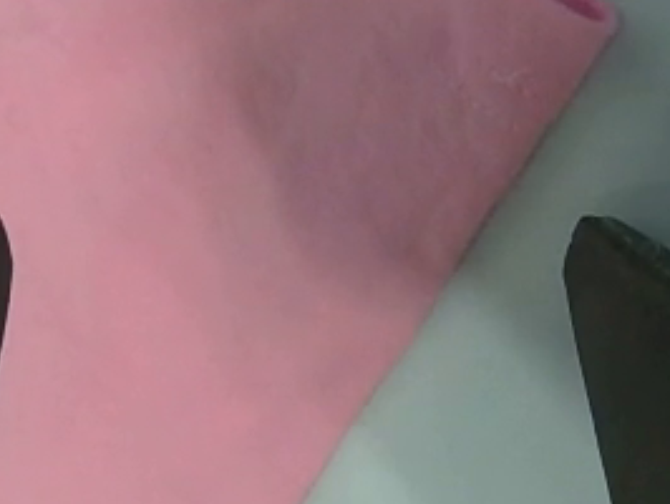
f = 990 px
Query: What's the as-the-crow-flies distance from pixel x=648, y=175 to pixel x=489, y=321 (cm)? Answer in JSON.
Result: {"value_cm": 4.3}
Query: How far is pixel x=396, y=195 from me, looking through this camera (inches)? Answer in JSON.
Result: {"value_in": 7.8}
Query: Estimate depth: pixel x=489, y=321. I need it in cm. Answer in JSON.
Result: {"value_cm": 19.4}
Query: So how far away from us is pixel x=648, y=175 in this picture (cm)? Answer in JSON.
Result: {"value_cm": 16.7}
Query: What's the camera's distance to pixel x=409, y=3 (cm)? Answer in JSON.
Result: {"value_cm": 18.4}
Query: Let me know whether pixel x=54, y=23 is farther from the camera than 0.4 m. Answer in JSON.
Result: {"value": false}
